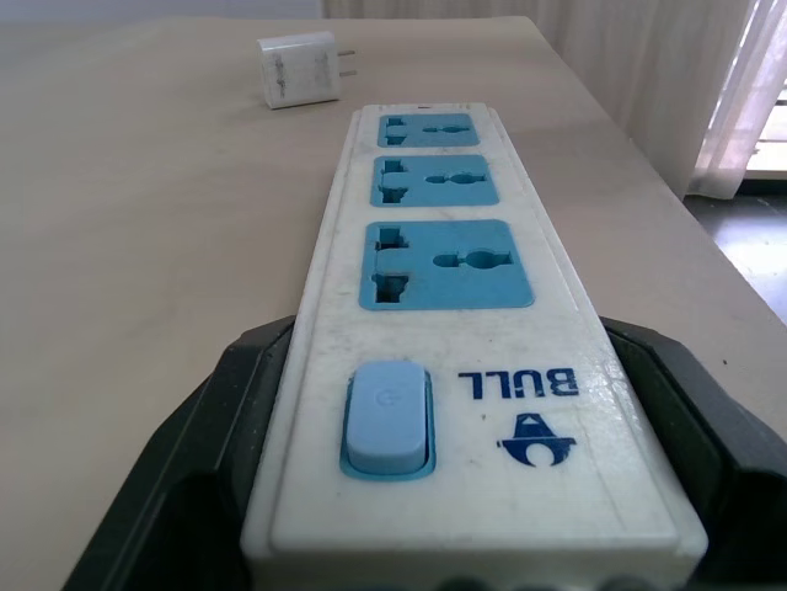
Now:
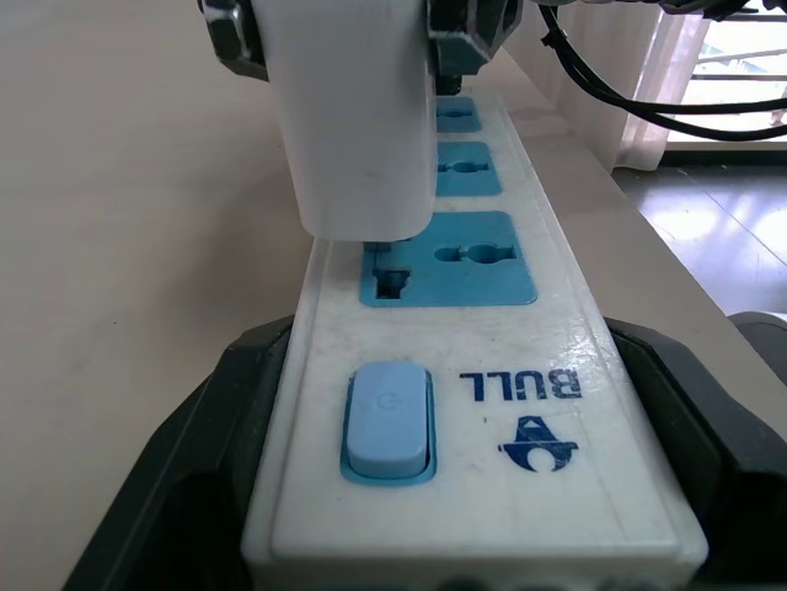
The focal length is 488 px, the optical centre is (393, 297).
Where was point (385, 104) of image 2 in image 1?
moved
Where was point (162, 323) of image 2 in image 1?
[252, 294]
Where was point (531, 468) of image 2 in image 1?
moved
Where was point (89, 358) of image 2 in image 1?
[190, 319]
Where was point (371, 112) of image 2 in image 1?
moved
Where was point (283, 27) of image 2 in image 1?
moved
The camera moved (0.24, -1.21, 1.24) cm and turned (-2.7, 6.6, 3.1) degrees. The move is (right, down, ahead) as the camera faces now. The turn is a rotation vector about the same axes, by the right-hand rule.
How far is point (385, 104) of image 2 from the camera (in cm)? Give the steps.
Same point in image 1: it moved, so can't triangulate
Depth ~ 7.0 cm
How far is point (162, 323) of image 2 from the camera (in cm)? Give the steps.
Same point in image 1: (252, 294)
Lens distortion: small
With the camera's turn undone = (252, 294) rotated by (2.7, -6.6, -3.1) degrees = (188, 280)
Shift in y = 280 - 323 = -43 px
Pixels from centre = 280 - 297 = -17 px
Depth = (focal length * move down - pixels from centre * move ahead) / shift = (488 * (-1.21) - (-17) * 1.24) / (-43) = (-590.48 - (-21.08)) / (-43) = -569.4 / (-43) = 13.2 cm
